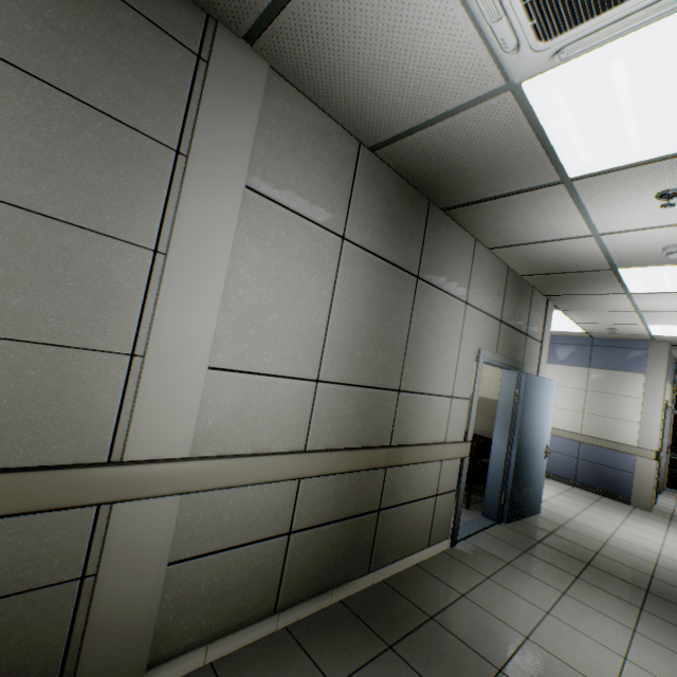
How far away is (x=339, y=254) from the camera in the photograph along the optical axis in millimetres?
2334

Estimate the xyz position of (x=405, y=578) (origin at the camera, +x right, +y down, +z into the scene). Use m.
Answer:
(0.59, 2.10, 2.96)

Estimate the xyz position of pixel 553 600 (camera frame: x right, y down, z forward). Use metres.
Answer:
(1.92, 2.34, 3.03)

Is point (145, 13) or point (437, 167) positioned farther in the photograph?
point (437, 167)

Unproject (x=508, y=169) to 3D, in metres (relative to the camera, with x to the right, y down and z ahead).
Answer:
(1.19, -1.19, 2.38)

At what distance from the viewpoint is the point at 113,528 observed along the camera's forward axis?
1.51m

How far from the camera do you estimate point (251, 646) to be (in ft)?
6.60

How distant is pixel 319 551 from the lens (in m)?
2.40

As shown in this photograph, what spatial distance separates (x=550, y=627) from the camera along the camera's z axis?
265 cm

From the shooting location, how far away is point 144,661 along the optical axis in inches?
64.2

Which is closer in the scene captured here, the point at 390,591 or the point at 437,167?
the point at 437,167

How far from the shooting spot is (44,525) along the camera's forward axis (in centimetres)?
136

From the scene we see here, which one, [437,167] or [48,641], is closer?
[48,641]

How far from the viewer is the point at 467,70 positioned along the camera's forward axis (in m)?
1.69

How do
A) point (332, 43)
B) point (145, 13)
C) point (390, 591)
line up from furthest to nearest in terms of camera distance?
point (390, 591), point (332, 43), point (145, 13)

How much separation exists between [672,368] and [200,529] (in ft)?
35.8

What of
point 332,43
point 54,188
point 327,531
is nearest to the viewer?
point 54,188

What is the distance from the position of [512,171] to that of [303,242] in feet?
5.21

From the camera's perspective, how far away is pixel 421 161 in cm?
246

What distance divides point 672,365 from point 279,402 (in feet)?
33.9

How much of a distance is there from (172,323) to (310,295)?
0.86m

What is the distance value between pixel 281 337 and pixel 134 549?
4.11 feet

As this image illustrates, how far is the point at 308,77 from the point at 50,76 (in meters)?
1.21
